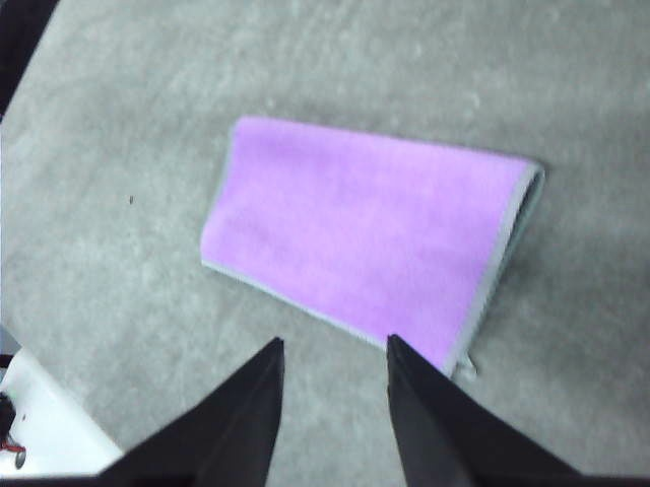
Work out how far the surface at (81, 381) is from the camera's viewpoint.
(A) 63 cm (B) 97 cm (C) 41 cm
C
From where this photo was taken, how far away is the surface at (303, 366)?
(A) 17 cm (B) 29 cm (C) 49 cm (D) 10 cm
B
The surface at (416, 18) from the surface at (81, 381), distance?
(A) 41 cm (B) 15 cm (C) 66 cm (D) 25 cm
A
